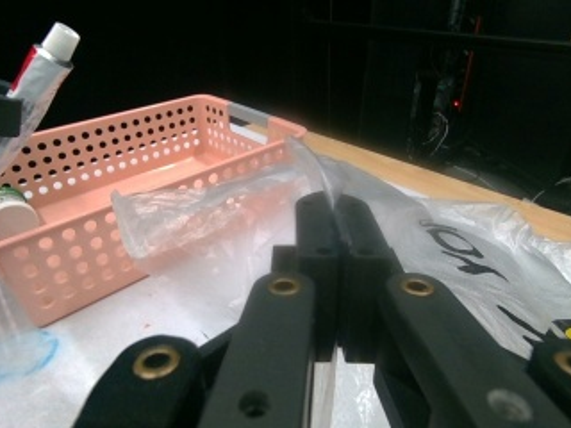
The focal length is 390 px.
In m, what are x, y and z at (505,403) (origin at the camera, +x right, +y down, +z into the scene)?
(0.027, 0.024, 0.047)

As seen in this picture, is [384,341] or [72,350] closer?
[384,341]

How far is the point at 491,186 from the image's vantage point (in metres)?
1.687

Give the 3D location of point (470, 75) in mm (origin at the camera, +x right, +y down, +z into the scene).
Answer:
(888, -665, 1828)

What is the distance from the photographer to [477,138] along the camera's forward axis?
1854 millimetres

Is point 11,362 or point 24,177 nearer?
point 11,362

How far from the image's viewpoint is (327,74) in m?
1.472

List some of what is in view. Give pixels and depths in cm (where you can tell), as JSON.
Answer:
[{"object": "basket", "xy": [100, 161], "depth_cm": 46.7}, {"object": "white-capped container", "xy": [11, 214], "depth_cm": 36.8}, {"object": "tube", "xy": [31, 91], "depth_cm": 23.2}, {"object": "clear plastic bag", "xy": [475, 259]}]

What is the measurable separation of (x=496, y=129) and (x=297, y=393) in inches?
78.53

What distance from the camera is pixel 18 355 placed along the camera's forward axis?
27.3 cm

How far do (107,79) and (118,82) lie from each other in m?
0.031

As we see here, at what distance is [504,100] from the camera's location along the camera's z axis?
167.7cm

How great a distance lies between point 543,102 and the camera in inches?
59.48

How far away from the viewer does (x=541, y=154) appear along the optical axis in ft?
5.111

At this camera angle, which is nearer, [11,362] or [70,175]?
[11,362]

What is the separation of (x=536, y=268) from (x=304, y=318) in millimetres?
302

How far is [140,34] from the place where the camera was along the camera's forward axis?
42.16 inches

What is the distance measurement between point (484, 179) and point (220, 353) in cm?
193.2
